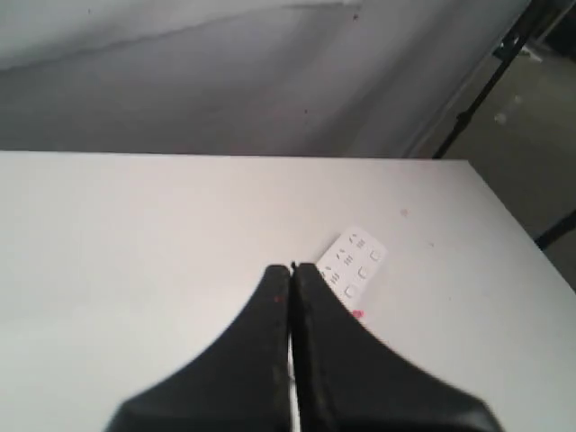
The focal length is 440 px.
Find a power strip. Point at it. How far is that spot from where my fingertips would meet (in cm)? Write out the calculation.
Where the fingertips would meet: pixel (292, 314), depth ≈ 12.0 cm
Power strip: pixel (357, 261), depth ≈ 65.4 cm
Forward = object depth - fingertip depth = 65.4 - 12.0 = 53.4 cm
Right of the fingertips ≈ 10.4 cm
Down from the fingertips ≈ 6.4 cm
Distance = √(forward² + right² + down²) = √(53.4² + 10.4² + 6.4²) = 54.8 cm
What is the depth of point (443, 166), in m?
1.017
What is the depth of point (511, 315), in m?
0.729
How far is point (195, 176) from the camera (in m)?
0.700
